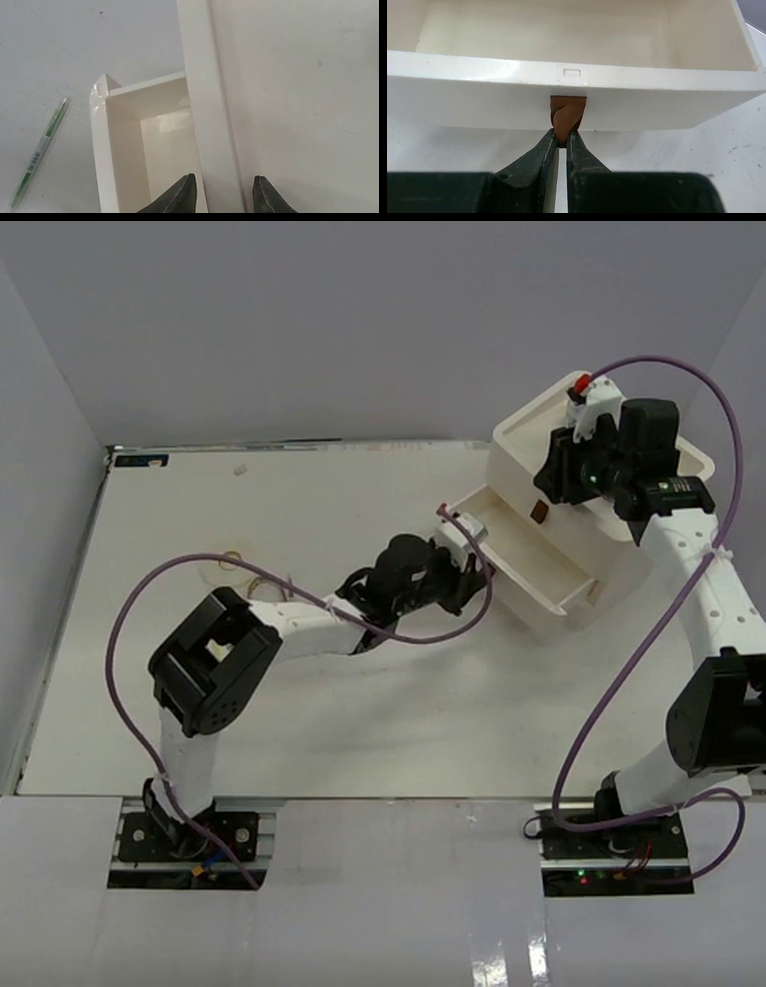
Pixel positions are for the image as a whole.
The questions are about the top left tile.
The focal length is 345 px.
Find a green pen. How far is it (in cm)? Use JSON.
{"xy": [39, 153], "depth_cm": 41.9}
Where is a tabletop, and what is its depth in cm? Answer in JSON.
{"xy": [45, 17], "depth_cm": 45.2}
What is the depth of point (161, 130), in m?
0.396
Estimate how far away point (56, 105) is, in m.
0.428
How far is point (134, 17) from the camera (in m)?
0.440
